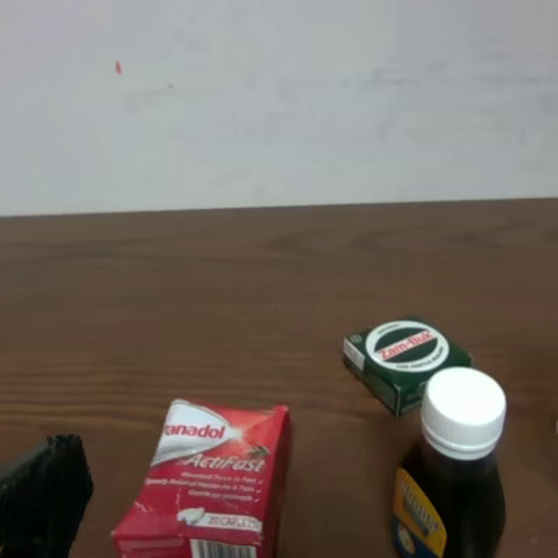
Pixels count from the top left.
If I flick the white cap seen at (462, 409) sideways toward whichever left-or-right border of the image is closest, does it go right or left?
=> right
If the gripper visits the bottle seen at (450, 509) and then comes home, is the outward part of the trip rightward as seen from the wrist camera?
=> yes
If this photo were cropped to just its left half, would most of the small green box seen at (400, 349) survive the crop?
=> no
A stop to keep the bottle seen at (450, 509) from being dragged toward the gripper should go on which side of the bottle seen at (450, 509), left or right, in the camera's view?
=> left
